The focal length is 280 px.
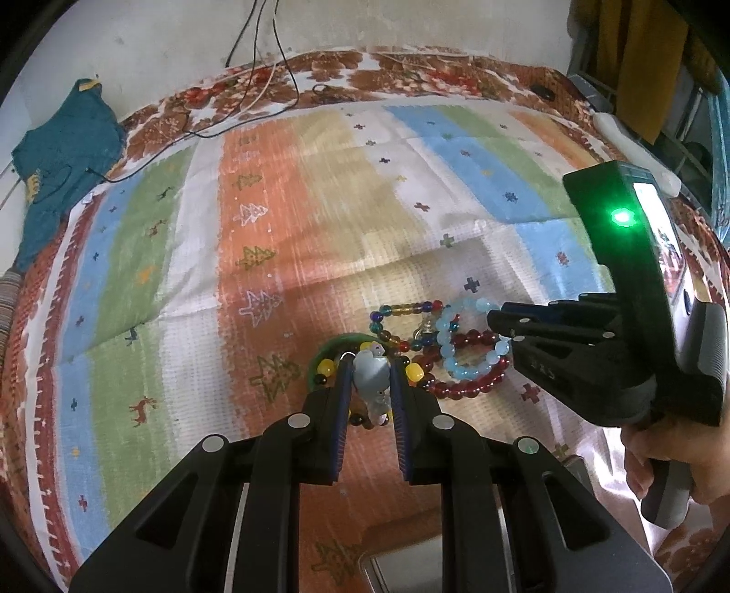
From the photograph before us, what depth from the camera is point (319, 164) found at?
1.148 feet

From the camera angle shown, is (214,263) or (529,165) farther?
(529,165)

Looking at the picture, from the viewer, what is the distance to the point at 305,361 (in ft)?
0.702

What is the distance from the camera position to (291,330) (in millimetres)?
226

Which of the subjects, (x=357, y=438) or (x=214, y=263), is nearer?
(x=357, y=438)

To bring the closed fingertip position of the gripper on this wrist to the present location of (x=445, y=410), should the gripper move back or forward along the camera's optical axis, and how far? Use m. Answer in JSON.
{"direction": "forward", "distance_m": 0.067}

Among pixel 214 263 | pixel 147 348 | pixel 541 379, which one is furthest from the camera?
pixel 214 263

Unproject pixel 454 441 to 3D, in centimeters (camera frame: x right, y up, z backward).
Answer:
(2.2, -3.8, -6.6)

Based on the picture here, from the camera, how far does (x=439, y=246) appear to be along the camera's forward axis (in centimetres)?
27.5

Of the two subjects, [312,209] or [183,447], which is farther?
[312,209]

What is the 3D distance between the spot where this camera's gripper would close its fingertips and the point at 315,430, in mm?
59

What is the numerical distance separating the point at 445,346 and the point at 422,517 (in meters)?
0.137

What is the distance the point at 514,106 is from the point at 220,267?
822 millimetres

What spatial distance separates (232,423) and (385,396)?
0.136 metres

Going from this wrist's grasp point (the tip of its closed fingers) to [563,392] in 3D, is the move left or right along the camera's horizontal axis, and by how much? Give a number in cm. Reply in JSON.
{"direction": "right", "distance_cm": 8.3}

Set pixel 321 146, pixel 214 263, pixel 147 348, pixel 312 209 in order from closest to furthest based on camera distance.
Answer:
1. pixel 147 348
2. pixel 214 263
3. pixel 312 209
4. pixel 321 146

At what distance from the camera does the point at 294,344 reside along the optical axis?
0.723ft

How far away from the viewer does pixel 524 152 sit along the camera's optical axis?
1.380 ft

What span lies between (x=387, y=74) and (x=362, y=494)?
84.3 centimetres

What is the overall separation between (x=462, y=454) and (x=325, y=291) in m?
0.202

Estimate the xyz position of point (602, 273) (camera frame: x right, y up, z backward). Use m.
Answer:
(0.307, 0.036, -0.275)

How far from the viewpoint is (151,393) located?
0.183 meters

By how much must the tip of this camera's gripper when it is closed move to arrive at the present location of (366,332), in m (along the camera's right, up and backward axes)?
(-0.003, 0.009, -0.100)

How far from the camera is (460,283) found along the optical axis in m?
0.255

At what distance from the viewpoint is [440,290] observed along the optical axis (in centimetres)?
25.1

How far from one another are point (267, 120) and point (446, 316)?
1.618 ft

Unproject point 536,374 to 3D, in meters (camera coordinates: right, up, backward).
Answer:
(0.079, -0.035, -0.114)
